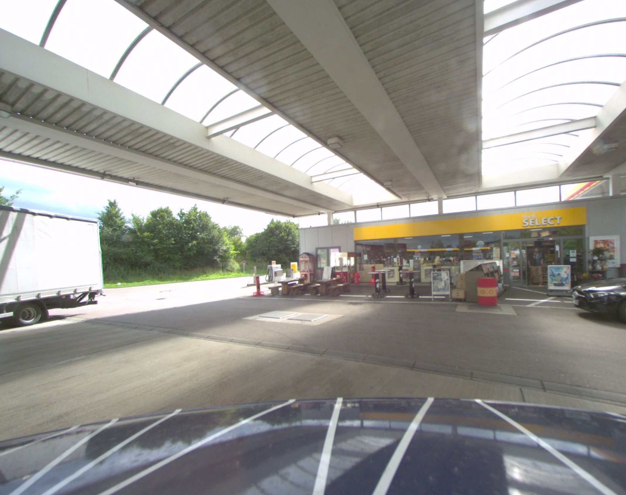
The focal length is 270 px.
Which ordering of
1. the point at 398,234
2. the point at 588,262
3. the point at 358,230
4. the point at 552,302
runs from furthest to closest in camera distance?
the point at 358,230 > the point at 398,234 > the point at 588,262 > the point at 552,302

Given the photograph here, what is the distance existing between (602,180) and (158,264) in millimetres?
35035

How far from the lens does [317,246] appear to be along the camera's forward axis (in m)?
18.8

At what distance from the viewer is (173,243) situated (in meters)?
30.0

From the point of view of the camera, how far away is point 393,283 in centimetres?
1589

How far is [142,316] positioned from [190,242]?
23.1 metres

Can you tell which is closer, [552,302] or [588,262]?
[552,302]

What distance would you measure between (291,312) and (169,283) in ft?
71.4

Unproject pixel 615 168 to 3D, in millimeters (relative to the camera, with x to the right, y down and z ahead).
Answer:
(11978, -3132, 9645)

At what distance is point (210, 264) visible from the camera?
3515 centimetres

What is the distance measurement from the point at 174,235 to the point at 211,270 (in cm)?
565

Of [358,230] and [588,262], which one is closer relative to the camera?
[588,262]

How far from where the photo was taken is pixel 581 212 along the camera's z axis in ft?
36.0

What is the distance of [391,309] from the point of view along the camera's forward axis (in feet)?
30.2

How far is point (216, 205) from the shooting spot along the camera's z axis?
50.1 ft

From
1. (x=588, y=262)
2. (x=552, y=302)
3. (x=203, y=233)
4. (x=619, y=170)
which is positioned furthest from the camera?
(x=203, y=233)

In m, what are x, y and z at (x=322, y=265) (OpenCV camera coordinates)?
(0.70, 1.27, 18.61)

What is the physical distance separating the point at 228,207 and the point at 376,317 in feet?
36.7

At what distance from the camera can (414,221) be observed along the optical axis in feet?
49.7

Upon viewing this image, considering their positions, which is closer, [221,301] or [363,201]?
[221,301]

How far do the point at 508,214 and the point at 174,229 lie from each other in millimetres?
31867

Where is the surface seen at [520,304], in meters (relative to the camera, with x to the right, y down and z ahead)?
(7.30, 1.98, 8.65)

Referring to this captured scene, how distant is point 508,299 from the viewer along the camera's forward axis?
973 centimetres
